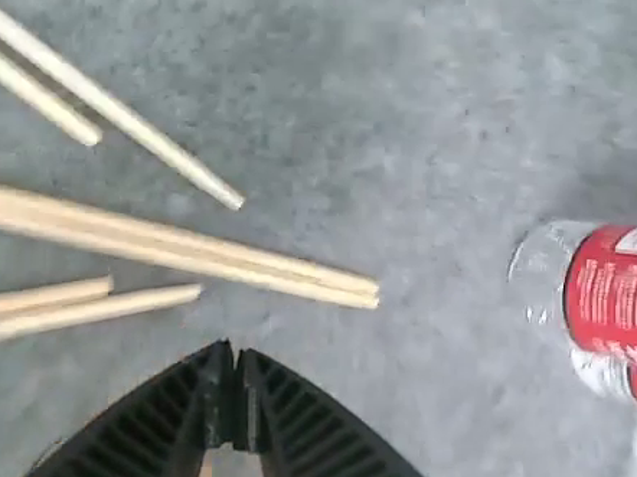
<question>How far off is the surface at 548,189 from whoever took this picture? Report lengths in m. Just the number.</question>
<answer>0.340</answer>
<question>What's the camera's distance to the surface at 284,205? Report lengths in m. Just the number.</question>
<answer>0.261</answer>
<question>Compute the norm of the vector from the surface at 284,205 to the surface at 402,143. Report lengths in m. Just the number.</question>
<answer>0.063</answer>
<question>Which object, the surface at 199,173 or the surface at 402,143, has more distance to the camera?</question>
<answer>surface at 402,143</answer>
<question>If I'm looking through this camera, how far away is the surface at 373,5? Report lengths in m. Just the number.</question>
<answer>0.272</answer>
